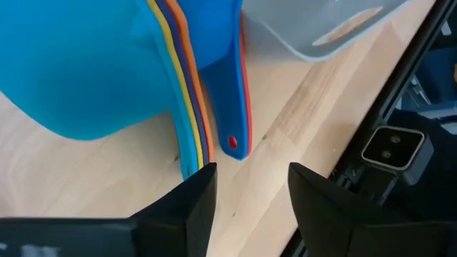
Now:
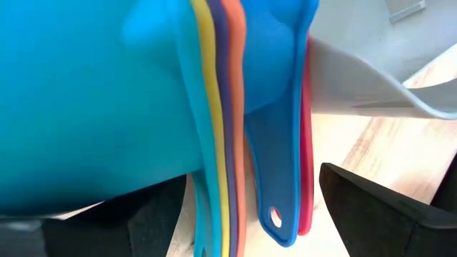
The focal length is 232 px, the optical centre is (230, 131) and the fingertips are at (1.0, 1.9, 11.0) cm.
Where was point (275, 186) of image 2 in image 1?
[230, 121]
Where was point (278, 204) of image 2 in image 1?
[233, 133]
